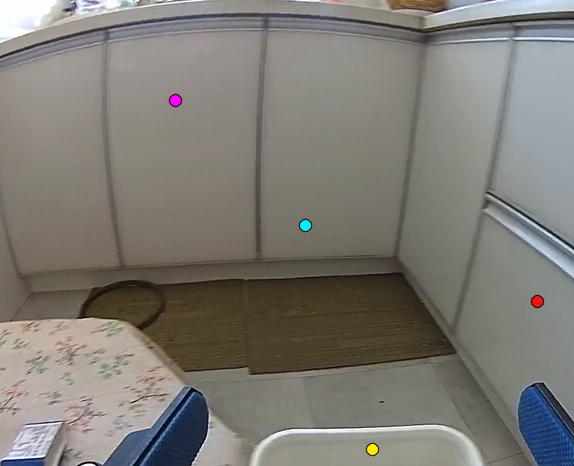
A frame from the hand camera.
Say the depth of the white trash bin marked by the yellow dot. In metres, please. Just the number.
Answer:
0.346
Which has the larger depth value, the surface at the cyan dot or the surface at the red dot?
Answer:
surface at the cyan dot
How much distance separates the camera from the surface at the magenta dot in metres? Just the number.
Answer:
0.895
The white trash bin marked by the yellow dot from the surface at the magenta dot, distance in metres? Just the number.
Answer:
0.860
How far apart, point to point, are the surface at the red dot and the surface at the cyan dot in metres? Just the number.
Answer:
0.665
